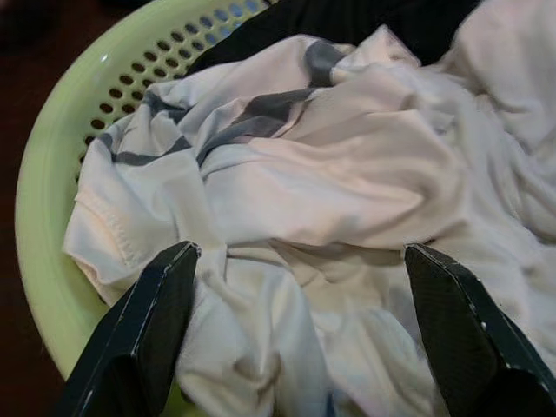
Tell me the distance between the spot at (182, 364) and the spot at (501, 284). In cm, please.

10.9cm.

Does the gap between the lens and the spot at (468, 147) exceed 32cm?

No.

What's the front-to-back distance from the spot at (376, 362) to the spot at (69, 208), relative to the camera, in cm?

4.4cm.

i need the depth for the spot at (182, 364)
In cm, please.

8.2cm.

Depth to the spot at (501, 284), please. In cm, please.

12.3cm.

